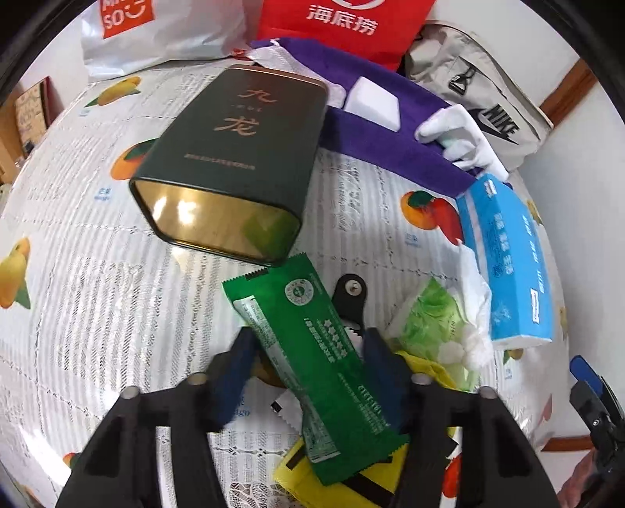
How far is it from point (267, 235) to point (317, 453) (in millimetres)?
104

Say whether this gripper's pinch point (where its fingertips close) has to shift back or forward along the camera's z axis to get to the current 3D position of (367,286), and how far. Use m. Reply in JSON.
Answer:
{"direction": "forward", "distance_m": 0.023}

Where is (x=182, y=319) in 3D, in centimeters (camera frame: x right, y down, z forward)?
(-6.9, 2.6, 11.7)

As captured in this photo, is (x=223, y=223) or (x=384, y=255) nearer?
(x=223, y=223)

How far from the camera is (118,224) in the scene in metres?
0.12

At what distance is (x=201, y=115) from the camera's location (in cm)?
9.0

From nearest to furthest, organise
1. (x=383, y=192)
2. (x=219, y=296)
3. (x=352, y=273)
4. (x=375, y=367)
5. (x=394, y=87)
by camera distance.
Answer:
(x=375, y=367)
(x=219, y=296)
(x=352, y=273)
(x=383, y=192)
(x=394, y=87)

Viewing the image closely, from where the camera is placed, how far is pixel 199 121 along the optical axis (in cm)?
8.8

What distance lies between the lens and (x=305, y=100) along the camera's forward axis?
113 mm

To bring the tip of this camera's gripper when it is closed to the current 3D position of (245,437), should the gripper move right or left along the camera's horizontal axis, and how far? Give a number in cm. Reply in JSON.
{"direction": "left", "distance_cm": 3.4}

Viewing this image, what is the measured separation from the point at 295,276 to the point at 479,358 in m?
0.12

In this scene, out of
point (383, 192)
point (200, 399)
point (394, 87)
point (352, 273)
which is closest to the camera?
point (200, 399)

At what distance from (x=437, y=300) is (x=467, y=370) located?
0.05 m

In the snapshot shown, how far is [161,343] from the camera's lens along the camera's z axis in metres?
0.11

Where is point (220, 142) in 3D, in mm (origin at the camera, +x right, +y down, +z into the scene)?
(-37, -55, 86)

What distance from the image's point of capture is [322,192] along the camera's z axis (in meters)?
0.17

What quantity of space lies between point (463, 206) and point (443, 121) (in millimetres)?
98

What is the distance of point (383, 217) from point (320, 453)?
16.4cm

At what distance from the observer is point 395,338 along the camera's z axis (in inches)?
4.99

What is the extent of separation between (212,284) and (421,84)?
43.0 centimetres

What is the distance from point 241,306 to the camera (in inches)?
4.90

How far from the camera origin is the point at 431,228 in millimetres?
191

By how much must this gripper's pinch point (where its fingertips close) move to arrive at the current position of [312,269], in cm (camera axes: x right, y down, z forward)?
(0.2, -3.6, 1.2)

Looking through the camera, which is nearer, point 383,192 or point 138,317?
point 138,317

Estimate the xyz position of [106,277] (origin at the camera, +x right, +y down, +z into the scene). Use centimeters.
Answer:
(-12.5, 0.4, 10.9)

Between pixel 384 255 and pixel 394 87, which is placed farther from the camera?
pixel 394 87

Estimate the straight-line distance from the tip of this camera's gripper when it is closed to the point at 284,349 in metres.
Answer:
0.02
